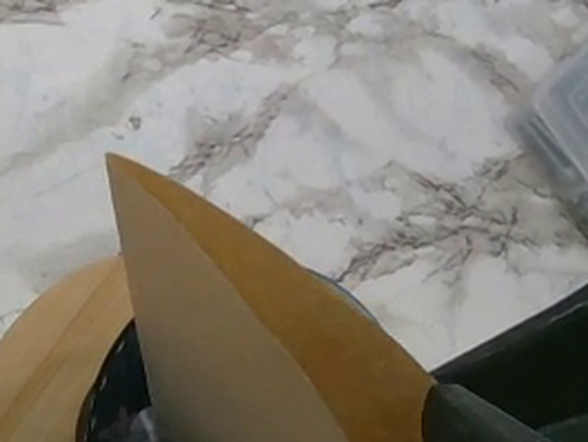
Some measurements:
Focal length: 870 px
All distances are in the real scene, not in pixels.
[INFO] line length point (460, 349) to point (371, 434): 358 millimetres
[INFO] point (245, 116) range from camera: 482 millimetres
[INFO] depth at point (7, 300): 392 millimetres
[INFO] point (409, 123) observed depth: 535 millimetres
